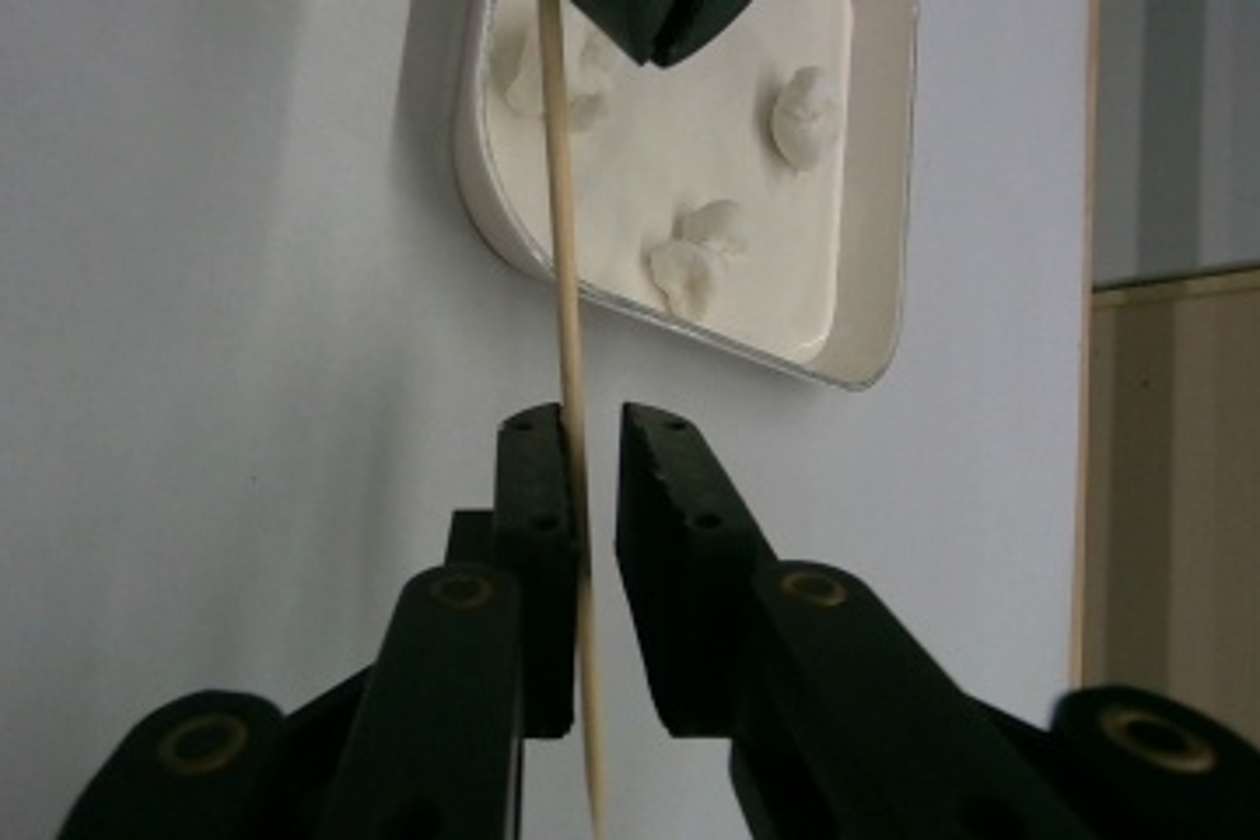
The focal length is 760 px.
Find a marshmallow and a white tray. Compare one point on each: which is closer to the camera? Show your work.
Marshmallow: pixel (810, 110), depth ≈ 19.4 cm
White tray: pixel (859, 334), depth ≈ 21.7 cm
Comparison: 19.4 < 21.7
Answer: marshmallow
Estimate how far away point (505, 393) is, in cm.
15.1
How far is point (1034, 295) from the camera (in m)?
0.34
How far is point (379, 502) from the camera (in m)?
0.13
